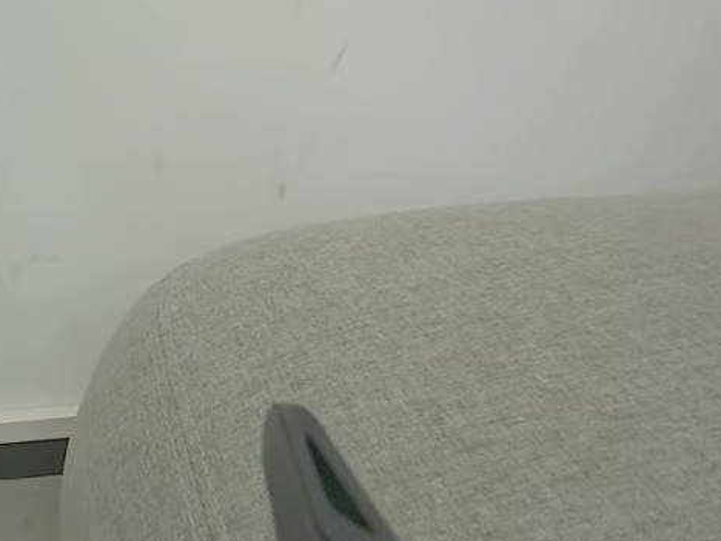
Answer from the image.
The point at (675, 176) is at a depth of 0.688 meters.
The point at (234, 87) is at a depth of 0.518 meters.
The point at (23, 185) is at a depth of 0.491 meters.
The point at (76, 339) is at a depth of 0.562 meters.
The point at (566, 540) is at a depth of 0.169 meters.
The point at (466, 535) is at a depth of 0.170 meters.
